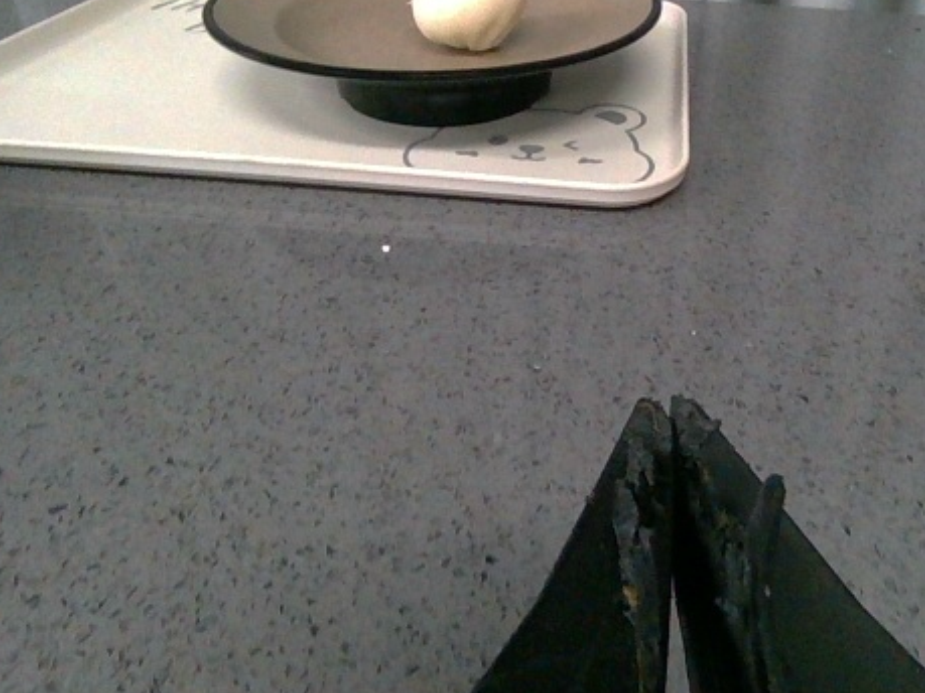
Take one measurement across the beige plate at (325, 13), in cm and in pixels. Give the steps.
True span ≈ 22.1 cm
Edges: (206, 10), (659, 10)
Span in pixels = 659 - 206 = 453 px
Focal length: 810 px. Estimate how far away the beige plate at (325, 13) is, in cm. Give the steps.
Distance from the camera = focal length · true span / span in pixels = 810 · 22.1 / 453 = 39.5 cm
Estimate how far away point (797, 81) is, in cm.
47.3
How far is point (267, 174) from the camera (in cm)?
34.2
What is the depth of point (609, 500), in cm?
7.8
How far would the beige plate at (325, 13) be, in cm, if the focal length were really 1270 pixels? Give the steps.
Distance from the camera = focal length · true span / span in pixels = 1270 · 22.1 / 453 = 62.0 cm
